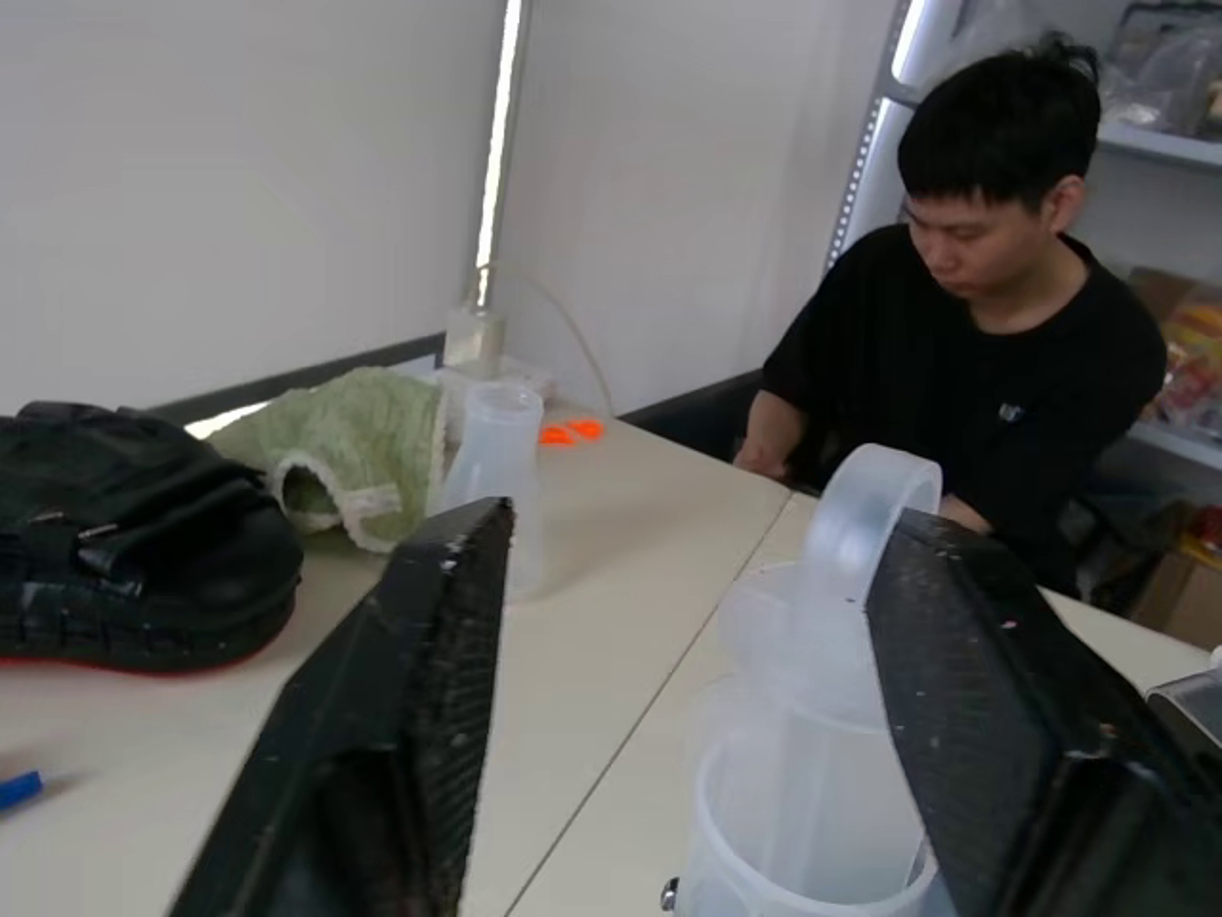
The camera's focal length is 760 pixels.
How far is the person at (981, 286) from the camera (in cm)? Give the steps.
Real size ≈ 38.8 cm
Edge pixels: (866, 235), (1164, 369)
Apparent size = √((1164 − 866)² + (369 − 235)²) = 327 px
Depth = focal length × real size ÷ apparent size = 760 × 38.8 ÷ 327 = 90.2 cm
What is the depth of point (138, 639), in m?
0.35
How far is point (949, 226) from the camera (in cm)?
80.9
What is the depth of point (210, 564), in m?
0.38
